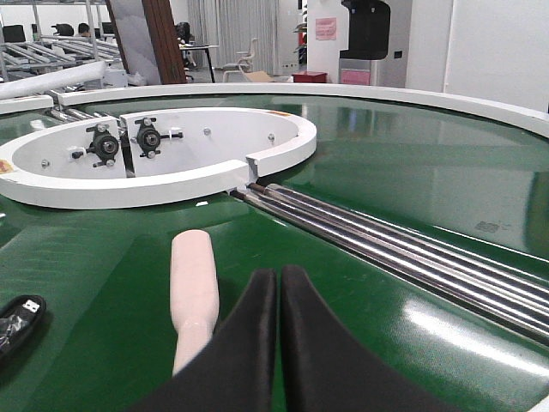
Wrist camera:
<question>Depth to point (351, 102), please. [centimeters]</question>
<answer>Roughly 143.0 centimeters.</answer>
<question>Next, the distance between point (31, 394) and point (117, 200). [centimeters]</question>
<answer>Roughly 33.2 centimeters.</answer>
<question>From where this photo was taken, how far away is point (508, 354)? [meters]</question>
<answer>Roughly 0.337 meters.</answer>
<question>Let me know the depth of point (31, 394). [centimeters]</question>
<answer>Roughly 31.6 centimeters.</answer>
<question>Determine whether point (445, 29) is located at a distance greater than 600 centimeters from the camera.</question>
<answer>No.</answer>
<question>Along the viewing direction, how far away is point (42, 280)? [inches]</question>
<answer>Roughly 18.1 inches.</answer>
